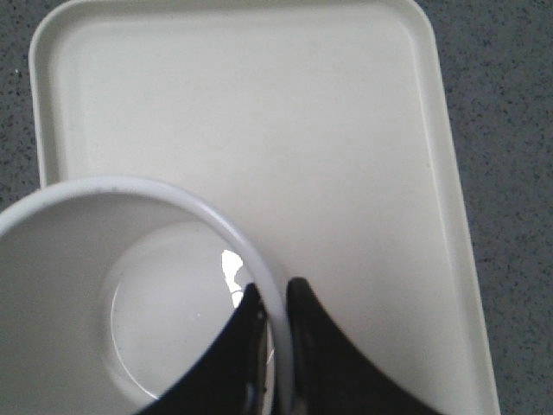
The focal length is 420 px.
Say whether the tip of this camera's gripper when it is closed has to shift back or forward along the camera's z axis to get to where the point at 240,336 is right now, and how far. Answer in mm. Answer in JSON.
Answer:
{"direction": "back", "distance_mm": 32}

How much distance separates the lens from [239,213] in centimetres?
23.4

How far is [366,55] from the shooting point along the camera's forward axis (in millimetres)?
255

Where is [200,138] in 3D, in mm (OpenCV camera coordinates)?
(-40, -32, 235)

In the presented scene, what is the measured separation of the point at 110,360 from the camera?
0.541 ft

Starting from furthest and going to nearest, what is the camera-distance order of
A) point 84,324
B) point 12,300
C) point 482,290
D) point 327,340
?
point 482,290 > point 84,324 > point 12,300 > point 327,340

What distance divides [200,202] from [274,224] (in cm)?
12.7

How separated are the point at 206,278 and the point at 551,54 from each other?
0.868 ft

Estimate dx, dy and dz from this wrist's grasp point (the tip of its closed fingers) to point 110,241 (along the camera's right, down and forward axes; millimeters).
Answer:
(-62, -16, 37)

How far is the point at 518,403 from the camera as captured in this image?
9.80 inches

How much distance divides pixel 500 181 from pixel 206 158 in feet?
0.584

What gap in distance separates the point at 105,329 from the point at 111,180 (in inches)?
3.30

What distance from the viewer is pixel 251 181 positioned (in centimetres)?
23.7

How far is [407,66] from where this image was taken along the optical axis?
0.846 ft

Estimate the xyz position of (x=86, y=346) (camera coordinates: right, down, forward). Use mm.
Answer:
(-69, 55, 159)

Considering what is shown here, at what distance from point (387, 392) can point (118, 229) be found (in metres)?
0.112

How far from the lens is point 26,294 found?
13.5 cm

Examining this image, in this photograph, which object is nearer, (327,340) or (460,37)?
(327,340)

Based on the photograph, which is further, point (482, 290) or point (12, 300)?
point (482, 290)

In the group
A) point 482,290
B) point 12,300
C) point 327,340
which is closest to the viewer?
point 327,340

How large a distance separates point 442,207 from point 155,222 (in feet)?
0.557

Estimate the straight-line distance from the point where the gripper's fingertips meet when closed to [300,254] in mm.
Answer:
121

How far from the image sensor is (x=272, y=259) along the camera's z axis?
0.234 m

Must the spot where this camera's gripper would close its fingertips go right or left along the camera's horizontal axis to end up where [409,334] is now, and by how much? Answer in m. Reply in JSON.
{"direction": "right", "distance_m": 0.074}

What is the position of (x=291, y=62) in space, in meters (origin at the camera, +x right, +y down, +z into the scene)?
(0.010, -0.078, 0.247)

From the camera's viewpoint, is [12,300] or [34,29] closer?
[12,300]

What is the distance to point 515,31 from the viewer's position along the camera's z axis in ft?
0.904
